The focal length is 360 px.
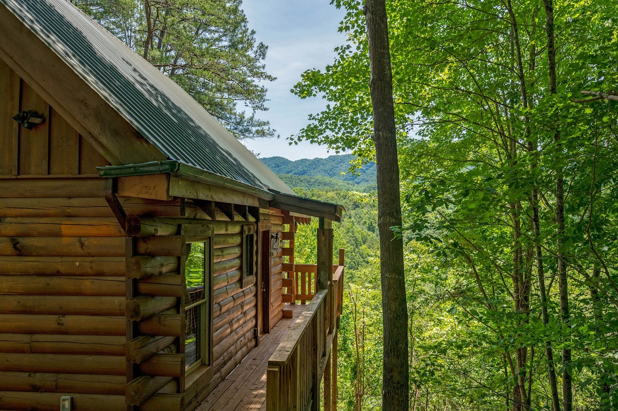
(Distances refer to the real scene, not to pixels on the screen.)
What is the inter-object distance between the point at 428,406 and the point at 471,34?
1614 cm

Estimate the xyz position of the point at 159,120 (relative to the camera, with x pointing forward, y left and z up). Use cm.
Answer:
(447, 186, 106)

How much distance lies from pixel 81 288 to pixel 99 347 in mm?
666

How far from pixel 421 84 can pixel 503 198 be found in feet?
10.4

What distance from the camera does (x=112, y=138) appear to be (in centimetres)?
351

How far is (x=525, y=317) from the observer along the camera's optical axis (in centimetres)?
447

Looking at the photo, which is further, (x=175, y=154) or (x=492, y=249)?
(x=492, y=249)

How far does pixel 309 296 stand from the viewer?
10016 mm

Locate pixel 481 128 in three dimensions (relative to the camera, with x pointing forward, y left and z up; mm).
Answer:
(7734, -3719, 1663)

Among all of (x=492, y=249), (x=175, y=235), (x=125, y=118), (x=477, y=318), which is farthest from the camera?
(x=492, y=249)

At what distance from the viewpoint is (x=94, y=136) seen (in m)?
3.58

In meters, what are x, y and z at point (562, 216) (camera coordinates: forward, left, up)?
(4.66, -3.28, -0.15)

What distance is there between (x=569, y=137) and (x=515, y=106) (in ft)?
7.79

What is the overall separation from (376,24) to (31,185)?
4811 mm

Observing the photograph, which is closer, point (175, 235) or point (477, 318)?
point (175, 235)

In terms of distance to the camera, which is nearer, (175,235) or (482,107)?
(175,235)

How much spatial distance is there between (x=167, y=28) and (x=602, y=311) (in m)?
17.4

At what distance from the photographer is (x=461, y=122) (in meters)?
7.56

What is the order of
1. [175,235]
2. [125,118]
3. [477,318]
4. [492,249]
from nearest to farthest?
[125,118] < [175,235] < [477,318] < [492,249]

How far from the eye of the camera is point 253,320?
272 inches

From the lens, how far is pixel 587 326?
3.69m

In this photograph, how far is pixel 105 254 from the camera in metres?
3.87

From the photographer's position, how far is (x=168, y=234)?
4086mm
